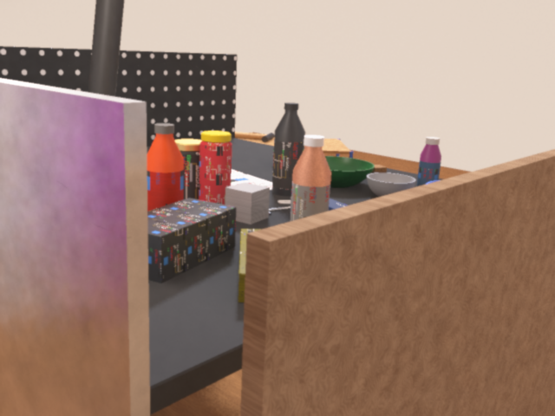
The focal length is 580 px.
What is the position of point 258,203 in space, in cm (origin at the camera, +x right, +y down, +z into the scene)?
(-3.3, -0.8, 103.4)

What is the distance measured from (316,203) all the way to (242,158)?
781 mm

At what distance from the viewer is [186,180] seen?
111.7 centimetres

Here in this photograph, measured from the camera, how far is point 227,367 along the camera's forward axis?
1.965 feet

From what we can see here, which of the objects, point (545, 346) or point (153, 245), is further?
point (545, 346)

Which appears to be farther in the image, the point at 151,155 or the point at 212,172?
the point at 212,172

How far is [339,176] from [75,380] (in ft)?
2.68

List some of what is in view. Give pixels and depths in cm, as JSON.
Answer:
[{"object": "bowl", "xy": [387, 186], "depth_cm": 121.2}, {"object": "bottle", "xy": [310, 180], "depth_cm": 86.4}, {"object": "box", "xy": [187, 236], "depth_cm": 78.7}]

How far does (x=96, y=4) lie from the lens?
1.18 metres

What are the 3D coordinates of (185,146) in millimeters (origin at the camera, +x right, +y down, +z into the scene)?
(-175, -116, 1102)

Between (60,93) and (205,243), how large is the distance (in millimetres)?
377

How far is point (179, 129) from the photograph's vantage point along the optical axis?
1.81 metres

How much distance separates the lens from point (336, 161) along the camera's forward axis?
4.701 ft

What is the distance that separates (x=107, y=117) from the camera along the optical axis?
0.45 meters

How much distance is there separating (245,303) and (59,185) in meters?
0.24

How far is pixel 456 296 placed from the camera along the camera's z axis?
1.919 feet

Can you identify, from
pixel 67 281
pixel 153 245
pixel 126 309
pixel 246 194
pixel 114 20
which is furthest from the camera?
pixel 114 20

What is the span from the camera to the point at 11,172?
58.5 cm
